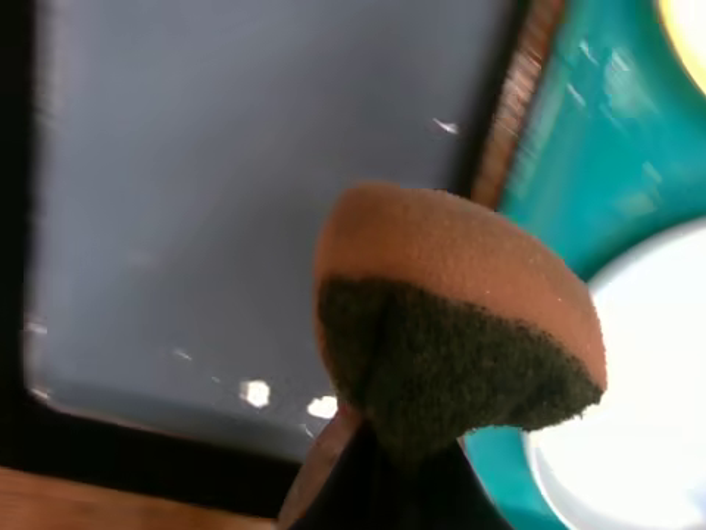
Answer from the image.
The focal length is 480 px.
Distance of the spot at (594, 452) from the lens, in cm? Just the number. 23.7
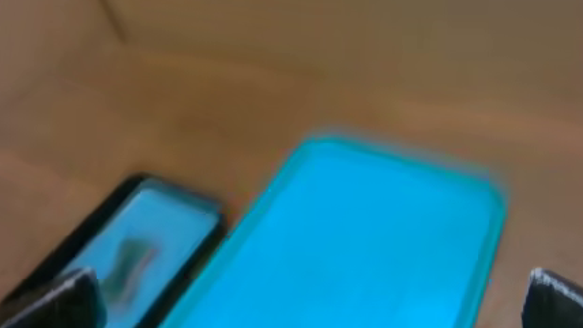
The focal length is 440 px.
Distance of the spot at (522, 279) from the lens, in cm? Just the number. 49.1
